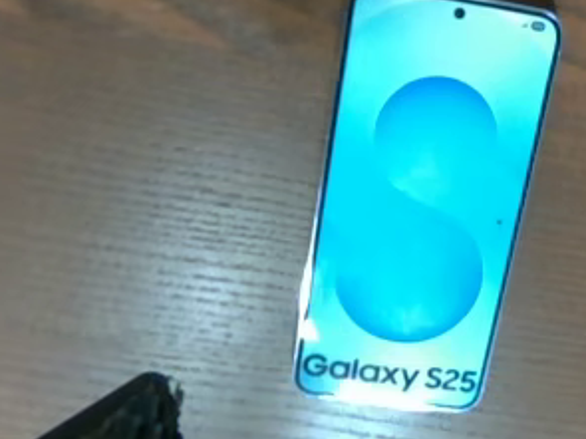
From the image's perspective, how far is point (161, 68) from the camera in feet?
0.70

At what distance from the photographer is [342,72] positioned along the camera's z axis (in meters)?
0.20

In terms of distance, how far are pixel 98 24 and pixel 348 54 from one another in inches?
3.05

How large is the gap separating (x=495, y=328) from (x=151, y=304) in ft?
0.40

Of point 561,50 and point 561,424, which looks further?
point 561,424

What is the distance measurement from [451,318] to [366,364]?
1.37 inches

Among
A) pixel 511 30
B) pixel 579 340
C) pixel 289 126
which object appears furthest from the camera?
pixel 579 340

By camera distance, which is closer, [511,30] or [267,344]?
[511,30]

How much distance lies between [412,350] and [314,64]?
10.6cm

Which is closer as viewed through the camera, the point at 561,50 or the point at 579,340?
the point at 561,50

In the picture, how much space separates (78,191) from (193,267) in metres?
0.04

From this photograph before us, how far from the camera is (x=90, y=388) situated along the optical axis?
249mm

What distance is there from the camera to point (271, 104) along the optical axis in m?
0.21

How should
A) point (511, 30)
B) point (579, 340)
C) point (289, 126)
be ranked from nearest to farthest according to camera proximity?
point (511, 30) < point (289, 126) < point (579, 340)

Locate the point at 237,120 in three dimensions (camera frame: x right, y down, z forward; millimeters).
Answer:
(-17, -33, 216)

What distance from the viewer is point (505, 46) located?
0.20 metres

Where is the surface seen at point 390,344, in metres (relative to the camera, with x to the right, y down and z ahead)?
(0.035, 0.044, 0.230)

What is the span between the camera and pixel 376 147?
0.21 metres

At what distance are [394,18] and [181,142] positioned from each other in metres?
0.08

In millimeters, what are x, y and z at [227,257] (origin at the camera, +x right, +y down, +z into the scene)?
(-21, 13, 231)

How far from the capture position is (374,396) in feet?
0.78

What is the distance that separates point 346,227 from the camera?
21.8 cm

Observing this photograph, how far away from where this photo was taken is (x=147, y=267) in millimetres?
233
